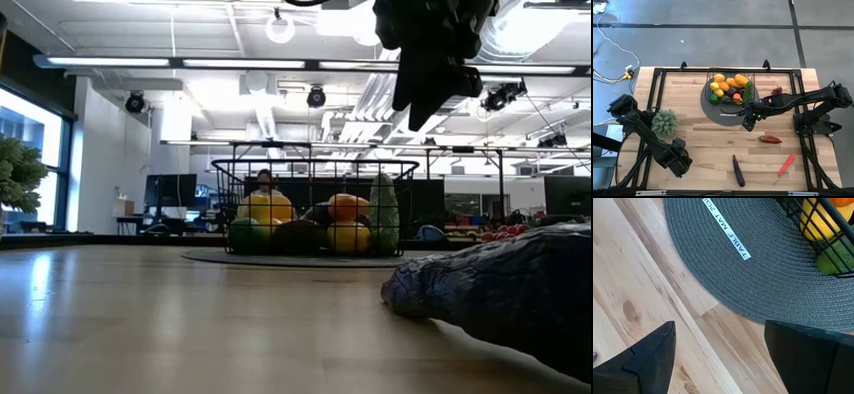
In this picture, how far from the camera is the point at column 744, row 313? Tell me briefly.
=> Maybe 0.257 m.
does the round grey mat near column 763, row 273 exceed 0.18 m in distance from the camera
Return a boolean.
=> True
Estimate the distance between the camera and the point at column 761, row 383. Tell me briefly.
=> About 0.251 m.
